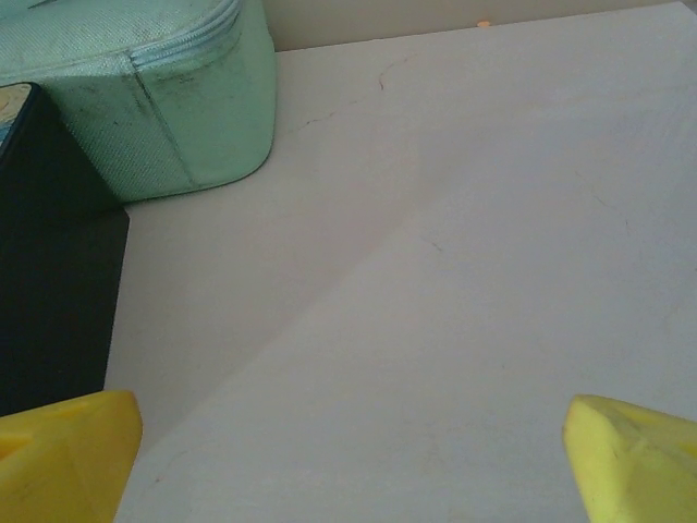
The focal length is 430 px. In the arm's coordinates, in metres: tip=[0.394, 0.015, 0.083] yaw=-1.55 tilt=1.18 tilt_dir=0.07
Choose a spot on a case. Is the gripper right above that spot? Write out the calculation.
Case: pixel (163, 98)
Going straight down, the gripper lands at: (375, 490)
Error right in the image ≈ -0.097 m
Error up in the image ≈ 0.166 m
Image right, in the arm's axes = (cos(yaw), sin(yaw)) = (cos(-1.55), sin(-1.55)) = (0.021, -1.000)
Image up, in the arm's axes = (-sin(yaw), cos(yaw)) = (1.000, 0.021)
Move = error right · image right + error up · image up = -0.097 · (0.021, -1.000) + 0.166 · (1.000, 0.021) = (0.164, 0.100) m
New position = tip + move = (0.394, 0.015) + (0.164, 0.100) = (0.558, 0.115) m
Length of the move = √(0.164² + 0.100²) = 0.192 m
Lined up (within 0.02 m)? 0.192 ≥ 0.02, so no
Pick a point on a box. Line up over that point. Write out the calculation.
Box: pixel (49, 272)
Going straight down, the gripper lands at: (375, 490)
Error right in the image ≈ -0.128 m
Error up in the image ≈ 0.074 m
Image right, in the arm's axes = (cos(yaw), sin(yaw)) = (cos(-1.55), sin(-1.55)) = (0.021, -1.000)
Image up, in the arm's axes = (-sin(yaw), cos(yaw)) = (1.000, 0.021)
Move = error right · image right + error up · image up = -0.128 · (0.021, -1.000) + 0.074 · (1.000, 0.021) = (0.071, 0.130) m
New position = tip + move = (0.394, 0.015) + (0.071, 0.130) = (0.465, 0.145) m
Length of the move = √(0.071² + 0.130²) = 0.148 m
Lined up before moving (within 0.02 m)? 0.148 ≥ 0.02, so no
